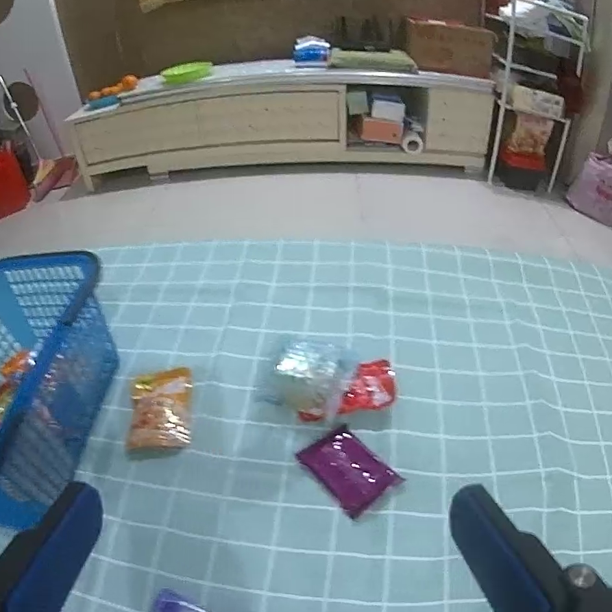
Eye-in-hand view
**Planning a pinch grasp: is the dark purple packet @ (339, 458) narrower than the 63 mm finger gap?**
Yes

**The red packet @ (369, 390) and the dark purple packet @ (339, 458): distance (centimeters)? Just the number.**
7.2

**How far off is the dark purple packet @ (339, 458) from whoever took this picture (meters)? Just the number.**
0.342

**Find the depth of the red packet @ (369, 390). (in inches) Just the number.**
14.8

